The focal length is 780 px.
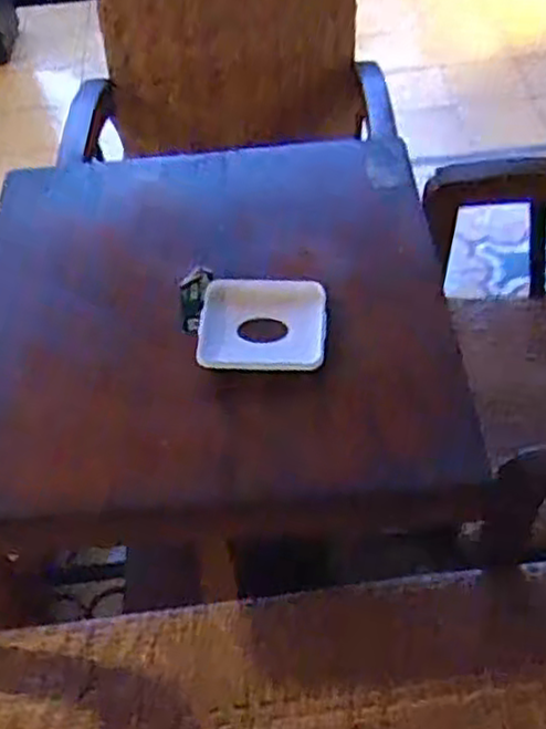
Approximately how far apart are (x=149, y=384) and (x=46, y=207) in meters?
0.387

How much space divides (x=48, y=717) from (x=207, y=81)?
1.124m

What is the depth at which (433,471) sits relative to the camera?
846mm

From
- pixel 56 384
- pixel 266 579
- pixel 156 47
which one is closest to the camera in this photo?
pixel 56 384

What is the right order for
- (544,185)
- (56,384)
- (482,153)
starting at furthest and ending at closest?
(482,153), (544,185), (56,384)

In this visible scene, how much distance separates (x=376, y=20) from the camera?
2.699 meters

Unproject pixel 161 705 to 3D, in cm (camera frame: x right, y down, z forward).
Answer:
(-13.0, 39.7, 89.2)

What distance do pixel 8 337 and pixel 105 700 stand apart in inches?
17.48

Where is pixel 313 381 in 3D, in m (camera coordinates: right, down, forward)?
(0.040, 0.018, 0.794)

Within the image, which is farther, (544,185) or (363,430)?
(544,185)

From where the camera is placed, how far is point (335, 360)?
31.11 inches

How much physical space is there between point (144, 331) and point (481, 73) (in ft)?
5.241

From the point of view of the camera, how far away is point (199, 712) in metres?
0.886

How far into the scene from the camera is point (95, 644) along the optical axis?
3.031 ft

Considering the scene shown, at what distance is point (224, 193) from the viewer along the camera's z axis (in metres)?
1.059

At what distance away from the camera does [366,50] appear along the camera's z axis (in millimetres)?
2593

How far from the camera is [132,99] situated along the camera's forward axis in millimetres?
1533

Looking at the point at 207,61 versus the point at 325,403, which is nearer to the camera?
the point at 325,403

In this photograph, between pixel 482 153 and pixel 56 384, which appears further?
pixel 482 153

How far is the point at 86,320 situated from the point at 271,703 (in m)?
0.486

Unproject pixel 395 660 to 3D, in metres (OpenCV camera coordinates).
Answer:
(0.144, 0.352, 0.916)

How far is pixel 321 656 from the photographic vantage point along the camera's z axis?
35.97 inches

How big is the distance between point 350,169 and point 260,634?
593 mm
